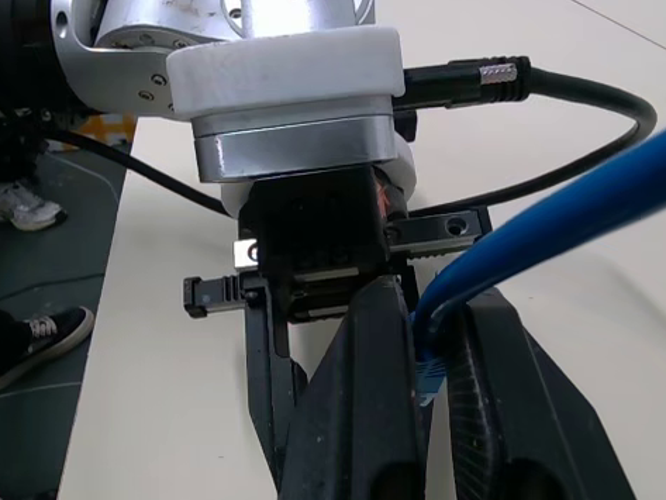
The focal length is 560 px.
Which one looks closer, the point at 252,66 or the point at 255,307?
the point at 252,66

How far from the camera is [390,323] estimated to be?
0.247ft

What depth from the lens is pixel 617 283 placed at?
0.222 metres

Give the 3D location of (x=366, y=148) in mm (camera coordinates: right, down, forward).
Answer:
(7, -22, 120)

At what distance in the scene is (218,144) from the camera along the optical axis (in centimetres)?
12.0

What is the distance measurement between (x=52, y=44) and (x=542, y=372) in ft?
0.637

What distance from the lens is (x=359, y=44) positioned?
0.116 m

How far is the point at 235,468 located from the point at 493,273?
0.493 ft

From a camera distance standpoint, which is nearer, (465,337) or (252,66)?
(465,337)

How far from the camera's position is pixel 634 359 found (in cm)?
19.6

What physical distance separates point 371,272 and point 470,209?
3.7cm

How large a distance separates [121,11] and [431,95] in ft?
0.341

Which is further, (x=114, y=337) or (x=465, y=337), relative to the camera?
(x=114, y=337)

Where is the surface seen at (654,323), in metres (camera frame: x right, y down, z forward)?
(0.123, 0.028, 0.206)

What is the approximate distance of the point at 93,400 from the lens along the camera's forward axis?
0.734ft

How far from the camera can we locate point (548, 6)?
0.469 metres

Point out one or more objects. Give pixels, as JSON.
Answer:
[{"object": "blue cable", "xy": [654, 164]}]

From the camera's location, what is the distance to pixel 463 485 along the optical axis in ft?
0.230
